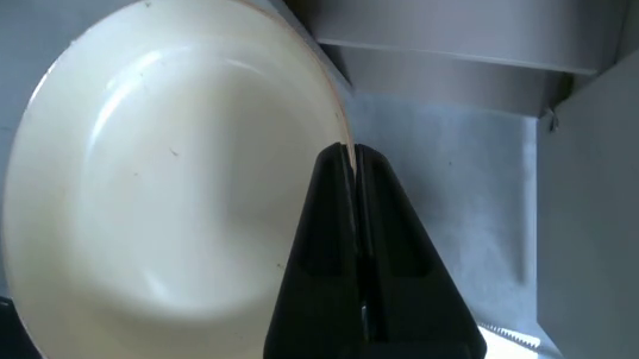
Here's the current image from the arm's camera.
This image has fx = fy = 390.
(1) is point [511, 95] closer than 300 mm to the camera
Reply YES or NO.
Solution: NO
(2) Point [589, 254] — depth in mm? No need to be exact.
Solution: Around 451 mm
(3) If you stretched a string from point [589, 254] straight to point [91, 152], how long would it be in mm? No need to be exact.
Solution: Around 512 mm
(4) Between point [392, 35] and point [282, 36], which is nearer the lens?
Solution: Point [282, 36]
